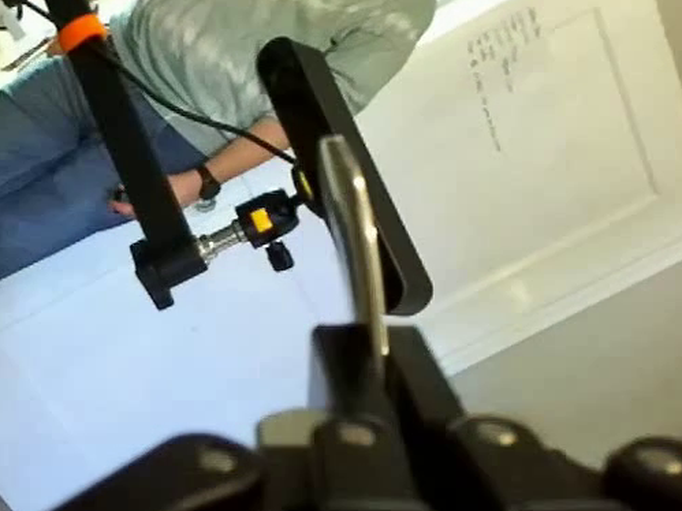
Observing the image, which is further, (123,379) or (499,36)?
(123,379)

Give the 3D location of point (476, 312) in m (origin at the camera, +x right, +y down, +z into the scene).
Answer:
(0.336, 0.147, 2.652)

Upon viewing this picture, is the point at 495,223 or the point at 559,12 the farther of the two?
the point at 495,223

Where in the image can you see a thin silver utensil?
[353, 212]

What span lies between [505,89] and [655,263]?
0.653 metres

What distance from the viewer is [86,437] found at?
103.63 inches

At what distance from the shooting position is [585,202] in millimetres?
2537

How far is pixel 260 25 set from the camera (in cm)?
172.2

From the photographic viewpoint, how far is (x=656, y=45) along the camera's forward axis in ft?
7.737

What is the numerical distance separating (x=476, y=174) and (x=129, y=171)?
1909mm

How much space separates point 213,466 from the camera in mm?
116

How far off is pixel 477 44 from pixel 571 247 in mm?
609

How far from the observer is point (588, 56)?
233.9cm

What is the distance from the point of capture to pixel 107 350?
98.81 inches

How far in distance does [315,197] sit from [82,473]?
7.635ft

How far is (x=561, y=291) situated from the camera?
8.735ft

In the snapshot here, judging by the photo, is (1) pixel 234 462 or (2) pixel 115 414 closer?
(1) pixel 234 462

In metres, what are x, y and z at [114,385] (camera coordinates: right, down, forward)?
(-0.594, 0.343, 2.567)
